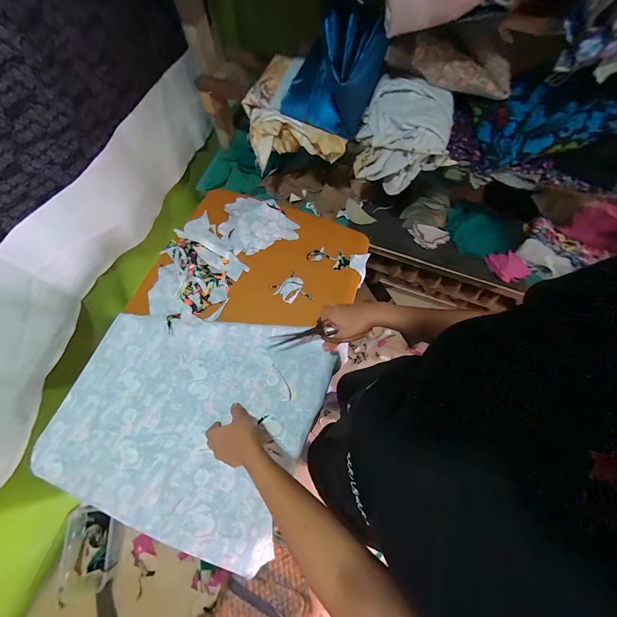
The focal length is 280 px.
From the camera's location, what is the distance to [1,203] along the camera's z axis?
1.685 ft

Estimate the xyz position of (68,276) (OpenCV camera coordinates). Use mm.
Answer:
(-589, -79, 679)

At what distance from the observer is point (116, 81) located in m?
0.615

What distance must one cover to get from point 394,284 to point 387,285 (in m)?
0.099

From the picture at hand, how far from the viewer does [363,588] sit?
25.9cm

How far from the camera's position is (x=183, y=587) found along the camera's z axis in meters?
1.005

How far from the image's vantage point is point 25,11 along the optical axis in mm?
450

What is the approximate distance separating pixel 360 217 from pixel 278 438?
0.667m

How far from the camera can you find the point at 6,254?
551 millimetres

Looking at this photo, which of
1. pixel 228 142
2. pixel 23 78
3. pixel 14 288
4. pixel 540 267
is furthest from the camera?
pixel 228 142

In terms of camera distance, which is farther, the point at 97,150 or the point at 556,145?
the point at 97,150

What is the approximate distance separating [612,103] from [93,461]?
3.766 feet

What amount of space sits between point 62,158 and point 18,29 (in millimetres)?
188

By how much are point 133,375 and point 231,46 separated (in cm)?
102.3

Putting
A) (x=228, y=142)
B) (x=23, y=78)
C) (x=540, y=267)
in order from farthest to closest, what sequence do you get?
(x=228, y=142), (x=540, y=267), (x=23, y=78)

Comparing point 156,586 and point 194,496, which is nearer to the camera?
point 194,496

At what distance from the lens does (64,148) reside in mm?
556

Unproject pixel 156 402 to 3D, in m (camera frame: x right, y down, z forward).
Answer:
(-0.308, 0.189, 0.560)

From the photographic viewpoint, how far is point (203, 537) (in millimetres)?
472

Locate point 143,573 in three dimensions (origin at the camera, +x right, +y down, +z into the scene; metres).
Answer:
(-0.601, 0.968, 1.012)

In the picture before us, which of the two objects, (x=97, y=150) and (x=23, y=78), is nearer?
(x=23, y=78)

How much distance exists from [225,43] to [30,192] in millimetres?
748

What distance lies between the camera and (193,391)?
1.860 feet
